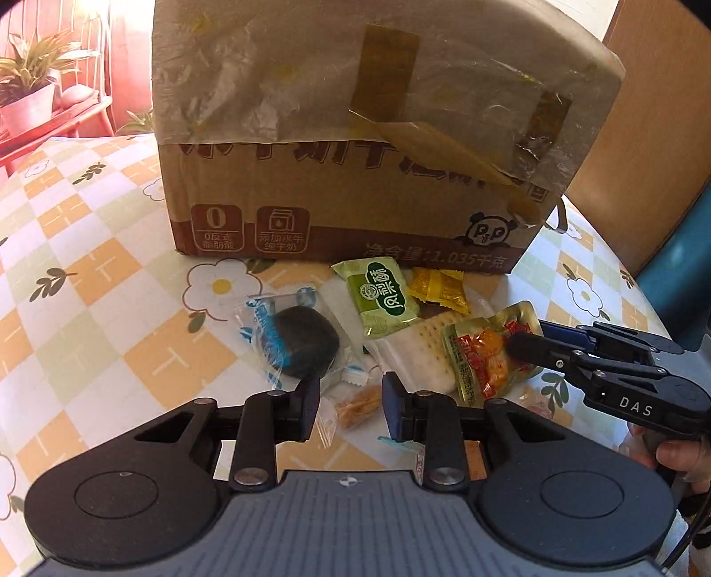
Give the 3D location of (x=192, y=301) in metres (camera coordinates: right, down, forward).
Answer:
(-0.109, 0.000, 0.212)

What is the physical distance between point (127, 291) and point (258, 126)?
15.1 centimetres

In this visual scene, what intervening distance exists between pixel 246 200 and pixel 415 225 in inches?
4.67

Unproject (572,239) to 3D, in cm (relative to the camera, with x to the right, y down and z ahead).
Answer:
(31.0, -8.5, 38.1)

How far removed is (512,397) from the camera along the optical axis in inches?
8.38

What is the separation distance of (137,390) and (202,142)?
0.150 m

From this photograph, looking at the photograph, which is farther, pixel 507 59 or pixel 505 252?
pixel 505 252

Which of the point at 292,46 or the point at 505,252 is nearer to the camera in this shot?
the point at 292,46

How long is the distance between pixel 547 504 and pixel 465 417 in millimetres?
47

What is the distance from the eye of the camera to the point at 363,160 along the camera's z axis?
0.186 metres

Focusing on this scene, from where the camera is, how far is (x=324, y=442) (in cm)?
17.4

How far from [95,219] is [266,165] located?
0.200m

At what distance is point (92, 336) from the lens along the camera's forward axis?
17.6cm

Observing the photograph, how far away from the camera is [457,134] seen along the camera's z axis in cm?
17.3

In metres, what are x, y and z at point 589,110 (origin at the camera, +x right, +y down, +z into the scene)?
(0.166, -0.131, 0.155)

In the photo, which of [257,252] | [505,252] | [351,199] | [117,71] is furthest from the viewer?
[117,71]

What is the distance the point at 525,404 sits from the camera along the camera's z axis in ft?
0.691

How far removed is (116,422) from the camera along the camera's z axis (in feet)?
0.490

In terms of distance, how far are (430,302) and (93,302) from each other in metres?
0.245

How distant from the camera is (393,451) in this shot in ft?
0.582

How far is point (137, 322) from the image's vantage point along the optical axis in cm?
19.2

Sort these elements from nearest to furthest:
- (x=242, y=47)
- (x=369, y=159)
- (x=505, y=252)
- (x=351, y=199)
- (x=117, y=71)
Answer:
(x=242, y=47) → (x=369, y=159) → (x=351, y=199) → (x=505, y=252) → (x=117, y=71)

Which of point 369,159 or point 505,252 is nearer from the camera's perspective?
point 369,159
